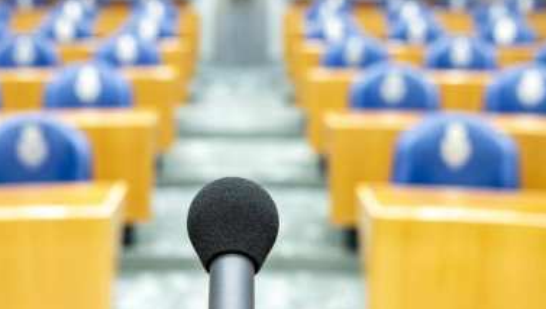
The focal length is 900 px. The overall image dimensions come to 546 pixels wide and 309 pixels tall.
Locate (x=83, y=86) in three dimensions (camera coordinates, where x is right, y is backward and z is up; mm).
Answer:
(-1062, -4989, 381)

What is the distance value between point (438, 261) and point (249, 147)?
368cm

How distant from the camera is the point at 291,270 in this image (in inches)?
171

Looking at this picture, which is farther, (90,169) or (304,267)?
(304,267)

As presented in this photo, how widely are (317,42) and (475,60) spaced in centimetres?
226

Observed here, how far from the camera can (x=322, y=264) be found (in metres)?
4.36

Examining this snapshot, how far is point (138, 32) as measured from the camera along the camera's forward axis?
839 centimetres

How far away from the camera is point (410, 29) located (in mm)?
9457

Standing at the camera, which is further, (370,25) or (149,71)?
(370,25)

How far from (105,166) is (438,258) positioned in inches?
78.1

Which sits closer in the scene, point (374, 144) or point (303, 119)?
point (374, 144)

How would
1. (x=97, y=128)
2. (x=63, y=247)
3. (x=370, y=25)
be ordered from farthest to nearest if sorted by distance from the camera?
1. (x=370, y=25)
2. (x=97, y=128)
3. (x=63, y=247)

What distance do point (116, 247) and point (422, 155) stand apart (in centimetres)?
129

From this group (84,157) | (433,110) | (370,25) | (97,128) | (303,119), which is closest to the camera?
(84,157)

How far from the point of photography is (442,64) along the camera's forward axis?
6.72 m

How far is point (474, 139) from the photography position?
370 centimetres

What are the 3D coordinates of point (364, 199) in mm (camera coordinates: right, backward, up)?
(331, -3279, -164)

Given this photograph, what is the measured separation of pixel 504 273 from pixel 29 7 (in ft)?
37.7

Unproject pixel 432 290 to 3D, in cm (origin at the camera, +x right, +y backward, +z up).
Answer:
(53, -300, -45)

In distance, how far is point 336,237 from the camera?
15.4ft

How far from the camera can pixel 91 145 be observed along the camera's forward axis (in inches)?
171

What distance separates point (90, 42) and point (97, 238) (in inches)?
224

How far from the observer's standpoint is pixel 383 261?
303 cm
